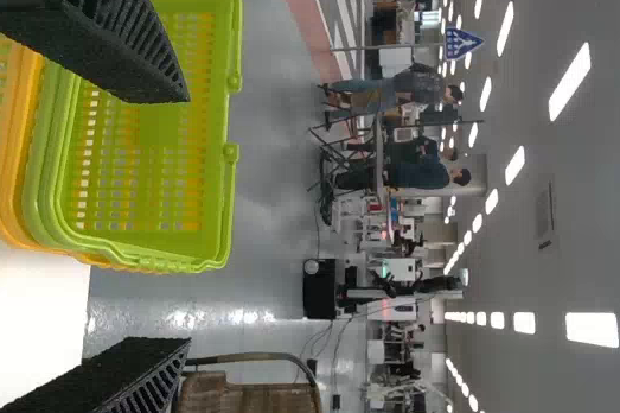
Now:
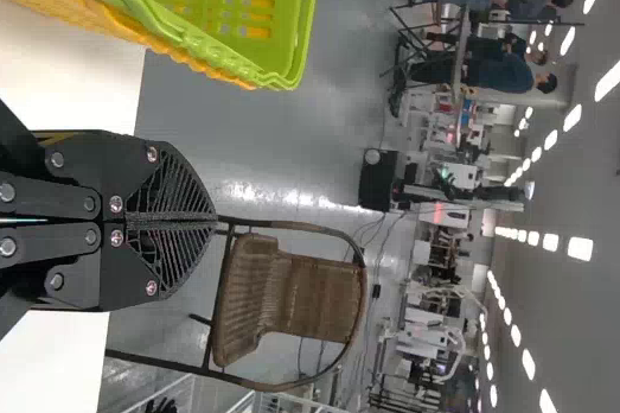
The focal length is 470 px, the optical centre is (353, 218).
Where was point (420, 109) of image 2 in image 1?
[351, 214]
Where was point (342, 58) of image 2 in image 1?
[269, 181]
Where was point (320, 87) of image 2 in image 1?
[252, 211]
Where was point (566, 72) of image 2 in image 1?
[477, 161]
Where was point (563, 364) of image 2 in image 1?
out of view
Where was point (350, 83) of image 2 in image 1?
[280, 202]
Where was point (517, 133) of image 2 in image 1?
[447, 220]
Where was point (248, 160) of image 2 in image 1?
[188, 294]
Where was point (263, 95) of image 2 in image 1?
hidden
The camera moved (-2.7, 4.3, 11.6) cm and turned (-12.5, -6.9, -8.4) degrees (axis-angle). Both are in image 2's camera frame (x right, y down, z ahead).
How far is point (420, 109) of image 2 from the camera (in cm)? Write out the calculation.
In image 1: (351, 214)
Lens distortion: small
Corrected for the turn = (351, 214) rotated by (12.5, 6.9, 8.4) degrees = (417, 113)
Parallax in y = 113 - 109 = 4 px, too small to triangulate
Depth ≈ 684.7 cm
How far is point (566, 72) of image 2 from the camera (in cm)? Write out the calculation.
In image 1: (477, 161)
Lens distortion: small
Corrected for the turn = (477, 161) rotated by (12.5, 6.9, 8.4) degrees = (563, 73)
Parallax in x = 563 - 566 = -3 px, too small to triangulate
Depth ≈ 863.6 cm
